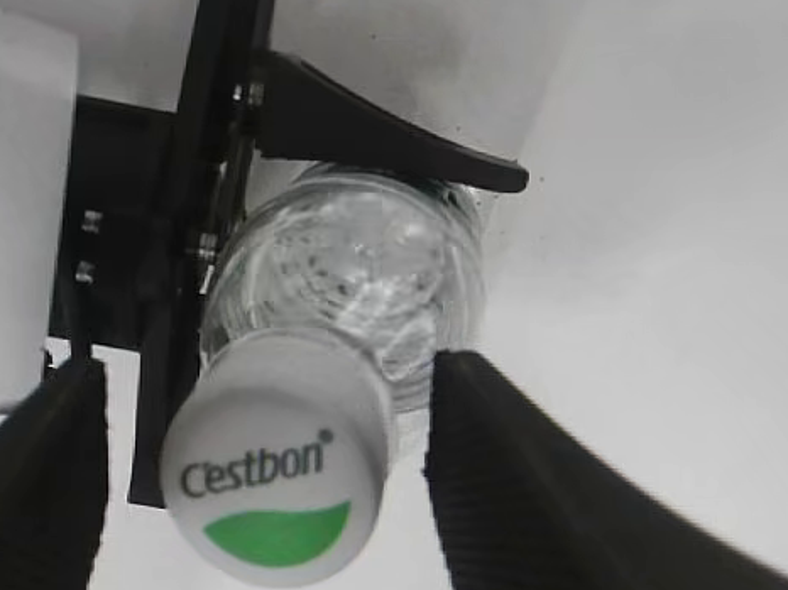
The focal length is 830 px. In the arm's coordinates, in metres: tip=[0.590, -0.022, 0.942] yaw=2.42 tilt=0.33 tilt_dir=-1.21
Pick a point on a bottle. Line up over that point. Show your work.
Bottle: pixel (350, 266)
Going straight down, the gripper lands at: (269, 416)
Error right in the picture ≈ 0.001 m
Error up in the picture ≈ 0.008 m
Picture right, in the arm's axes = (cos(yaw), sin(yaw)) = (cos(2.42), sin(2.42)) = (-0.751, 0.661)
Picture up, in the arm's axes = (-sin(yaw), cos(yaw)) = (-0.661, -0.751)
Move = error right × picture right + error up × picture up = 0.001 × (-0.751, 0.661) + 0.008 × (-0.661, -0.751) = (-0.006, -0.005) m
Target = tip + move = (0.590, -0.022) + (-0.006, -0.005) = (0.584, -0.027) m
Distance to move = √((-0.006)² + (-0.005)²) = 0.008 m
Already lined up (within 0.02 m)? 0.008 < 0.02, so yes
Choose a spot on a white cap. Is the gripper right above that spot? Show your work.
White cap: pixel (276, 460)
Going straight down, the gripper lands at: (269, 416)
Error right in the picture ≈ 0.003 m
Error up in the picture ≈ -0.001 m
Picture right, in the arm's axes = (cos(yaw), sin(yaw)) = (cos(2.42), sin(2.42)) = (-0.751, 0.661)
Picture up, in the arm's axes = (-sin(yaw), cos(yaw)) = (-0.661, -0.751)
Move = error right × picture right + error up × picture up = 0.003 × (-0.751, 0.661) + (-0.001) × (-0.661, -0.751) = (-0.002, 0.003) m
Target = tip + move = (0.590, -0.022) + (-0.002, 0.003) = (0.588, -0.019) m
Distance to move = √((-0.002)² + 0.003²) = 0.004 m
Lined up (within 0.02 m)? 0.004 < 0.02, so yes
